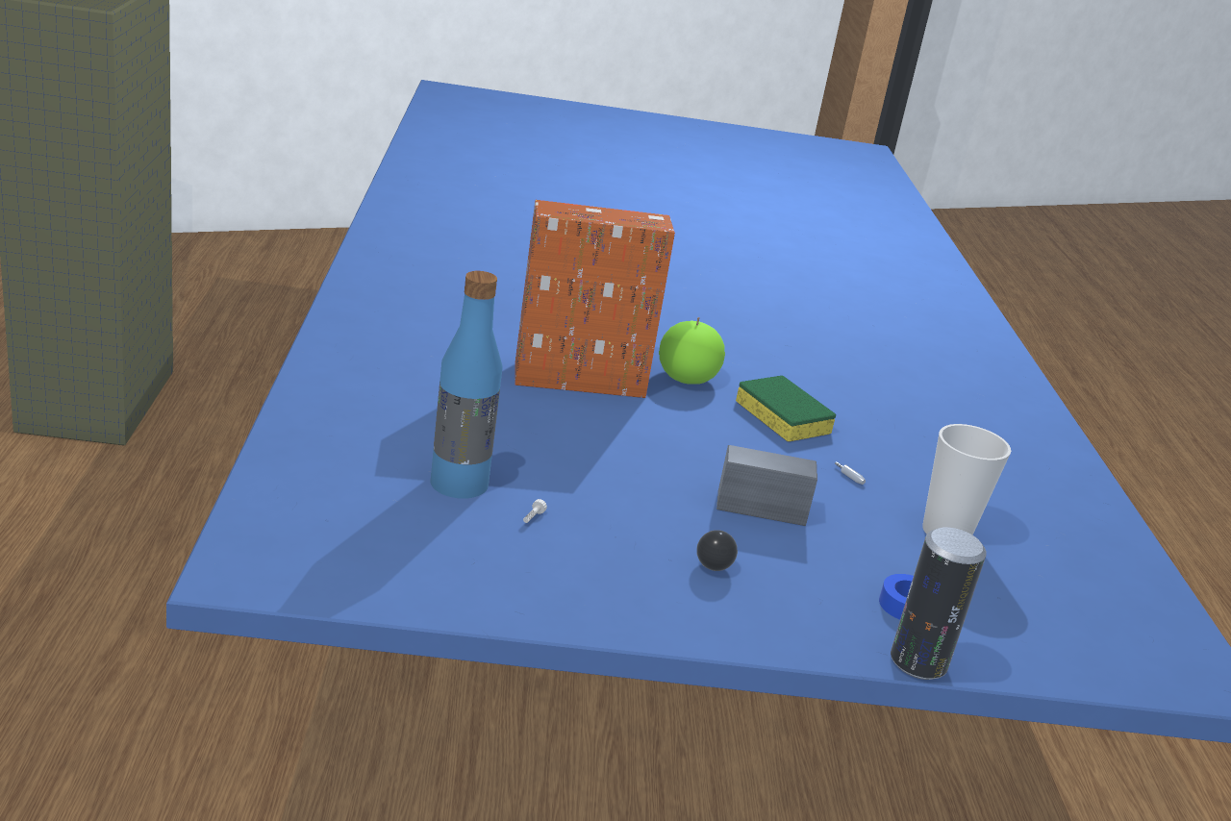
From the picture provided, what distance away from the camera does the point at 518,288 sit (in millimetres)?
1833

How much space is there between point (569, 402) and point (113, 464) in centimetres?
131.9

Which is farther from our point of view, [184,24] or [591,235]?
[184,24]

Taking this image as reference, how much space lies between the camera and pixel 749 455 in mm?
1377

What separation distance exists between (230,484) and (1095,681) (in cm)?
84.7

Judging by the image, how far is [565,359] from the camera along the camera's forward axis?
5.113 ft

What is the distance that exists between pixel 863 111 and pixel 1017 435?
1.71 metres

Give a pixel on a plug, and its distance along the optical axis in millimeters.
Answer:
(851,473), 1483 millimeters

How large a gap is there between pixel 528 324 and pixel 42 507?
4.149 feet

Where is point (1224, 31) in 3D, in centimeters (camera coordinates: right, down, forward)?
(233.6, -145.5, 502.8)

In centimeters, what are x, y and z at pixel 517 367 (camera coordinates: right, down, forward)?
(-11.6, -5.1, 155.9)

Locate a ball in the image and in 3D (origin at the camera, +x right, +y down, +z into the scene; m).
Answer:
(716, 550), at (0.097, 0.134, 1.259)

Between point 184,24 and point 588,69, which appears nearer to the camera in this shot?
point 184,24

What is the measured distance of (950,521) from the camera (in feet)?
4.52

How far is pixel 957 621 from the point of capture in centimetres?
114.7

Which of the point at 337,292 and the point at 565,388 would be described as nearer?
the point at 565,388

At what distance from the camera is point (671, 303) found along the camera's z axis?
186.9 centimetres

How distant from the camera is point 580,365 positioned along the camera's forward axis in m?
1.56

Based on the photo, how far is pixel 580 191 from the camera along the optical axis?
7.377 feet
